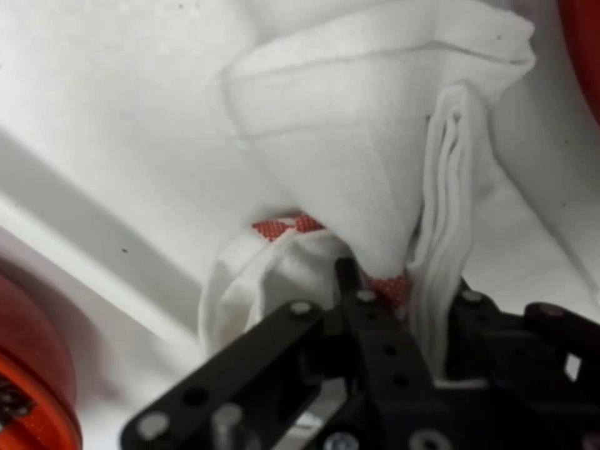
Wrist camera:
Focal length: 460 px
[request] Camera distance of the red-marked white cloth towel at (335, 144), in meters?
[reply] I'd say 0.148 m.
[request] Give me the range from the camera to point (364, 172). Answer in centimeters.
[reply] Looks like 14.5 cm.
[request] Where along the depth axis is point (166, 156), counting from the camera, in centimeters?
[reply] The depth is 18.5 cm.
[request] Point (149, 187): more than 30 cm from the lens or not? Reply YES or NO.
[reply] NO.
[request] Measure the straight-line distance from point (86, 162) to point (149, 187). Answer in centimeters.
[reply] Best guess: 2.6 cm.
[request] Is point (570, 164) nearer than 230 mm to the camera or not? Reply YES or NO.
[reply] YES.
